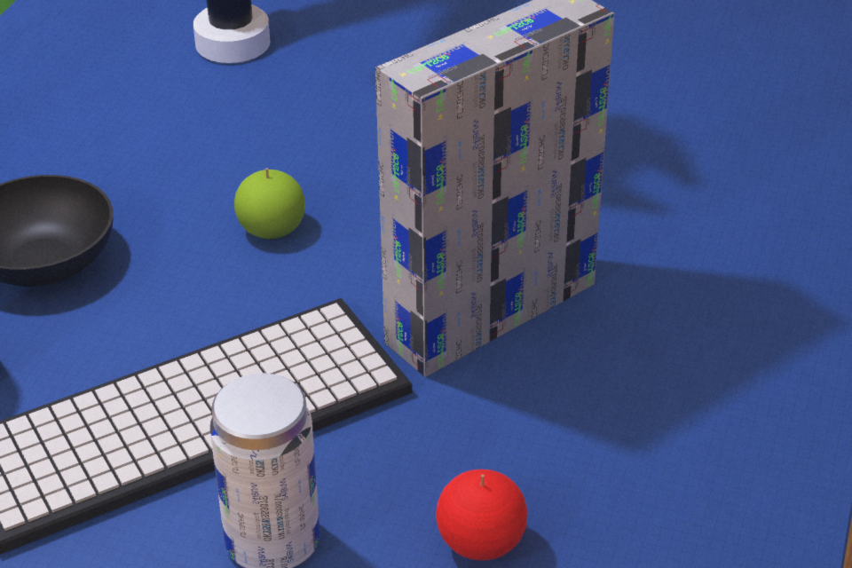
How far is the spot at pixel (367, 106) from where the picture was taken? ~5.6 ft
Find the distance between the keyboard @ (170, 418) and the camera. ~4.3 ft
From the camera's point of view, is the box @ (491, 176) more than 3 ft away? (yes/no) yes
